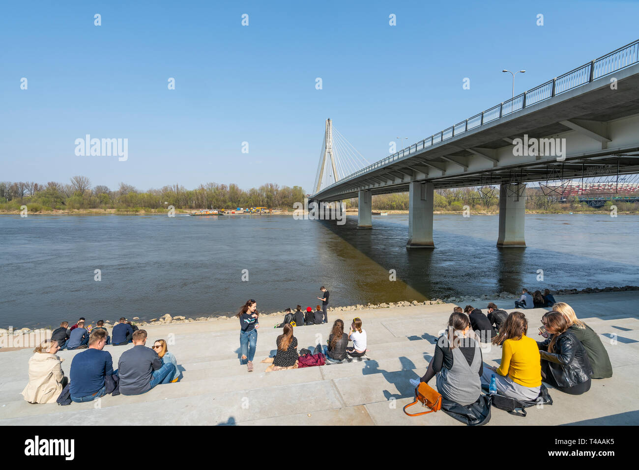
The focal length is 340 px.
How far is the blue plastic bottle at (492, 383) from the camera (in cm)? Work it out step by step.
Edges: (493, 372), (492, 394)
Actual size ≈ 27.8 cm
Size in pixels = √((493 - 492)² + (394 - 372)²) = 22 px
Distance from the camera = focal length · actual size / size in pixels = 340 · 27.8 / 22 = 429.6 cm
